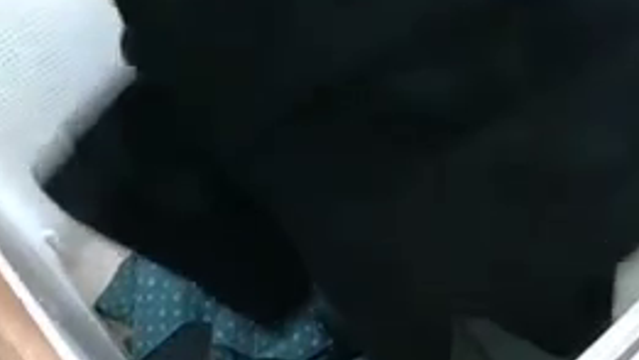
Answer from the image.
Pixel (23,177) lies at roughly 48.5 centimetres from the camera.
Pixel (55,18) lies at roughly 45.4 centimetres from the camera.
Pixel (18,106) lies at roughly 46.2 centimetres from the camera.
